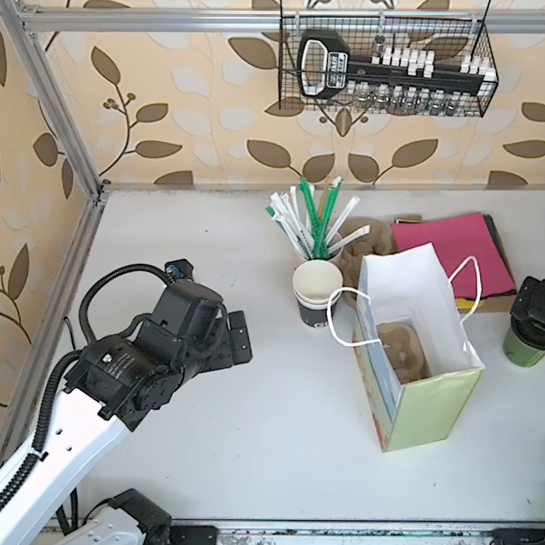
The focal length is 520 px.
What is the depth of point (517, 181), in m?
1.245
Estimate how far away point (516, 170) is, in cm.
122.6
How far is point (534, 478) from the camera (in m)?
0.831
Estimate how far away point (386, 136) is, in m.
1.149
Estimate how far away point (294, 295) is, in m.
0.910
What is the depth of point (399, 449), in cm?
84.2
